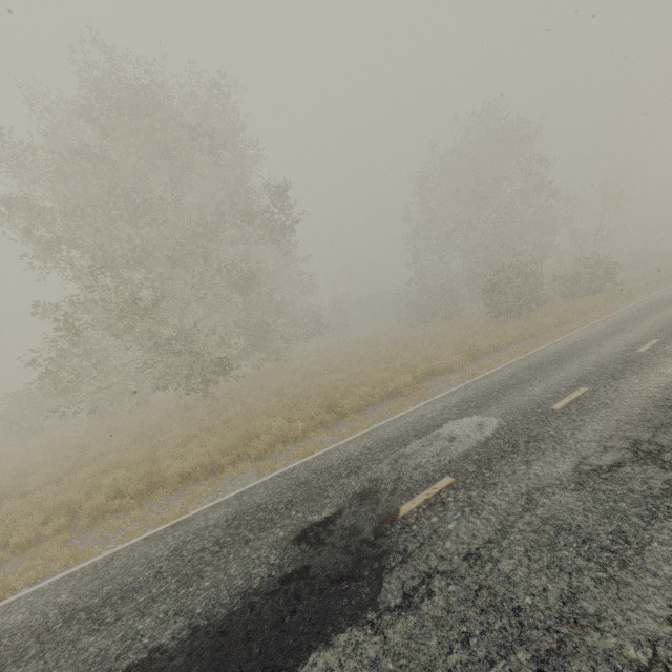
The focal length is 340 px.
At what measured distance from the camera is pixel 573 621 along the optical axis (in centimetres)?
310

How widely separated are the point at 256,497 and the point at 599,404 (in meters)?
7.50

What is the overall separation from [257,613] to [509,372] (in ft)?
33.6

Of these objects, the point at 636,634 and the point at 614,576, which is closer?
the point at 636,634

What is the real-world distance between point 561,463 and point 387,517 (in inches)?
117

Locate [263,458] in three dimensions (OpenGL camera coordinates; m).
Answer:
(-2.07, -3.46, -9.52)

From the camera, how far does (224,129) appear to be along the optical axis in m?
21.5

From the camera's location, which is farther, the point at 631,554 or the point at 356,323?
the point at 356,323

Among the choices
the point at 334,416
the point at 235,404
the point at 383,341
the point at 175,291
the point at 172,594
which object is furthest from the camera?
the point at 383,341

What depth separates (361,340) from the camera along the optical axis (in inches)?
1348

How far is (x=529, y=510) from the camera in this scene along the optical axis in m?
4.57

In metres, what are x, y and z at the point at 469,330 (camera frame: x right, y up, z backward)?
(9.25, 0.40, -23.22)

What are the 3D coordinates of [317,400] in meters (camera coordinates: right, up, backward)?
(-0.72, -2.54, -13.23)

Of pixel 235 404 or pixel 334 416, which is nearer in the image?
pixel 334 416

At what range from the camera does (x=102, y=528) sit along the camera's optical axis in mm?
7441

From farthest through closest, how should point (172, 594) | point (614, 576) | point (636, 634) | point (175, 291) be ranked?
point (175, 291), point (172, 594), point (614, 576), point (636, 634)

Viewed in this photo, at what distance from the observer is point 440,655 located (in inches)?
120

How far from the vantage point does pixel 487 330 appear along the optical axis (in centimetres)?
2098

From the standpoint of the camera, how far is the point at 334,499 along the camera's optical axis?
6.01 m

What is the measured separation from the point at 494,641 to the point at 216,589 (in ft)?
11.2

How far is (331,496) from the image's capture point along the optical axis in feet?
20.1

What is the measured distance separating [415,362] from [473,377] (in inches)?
159

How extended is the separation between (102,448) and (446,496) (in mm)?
14028
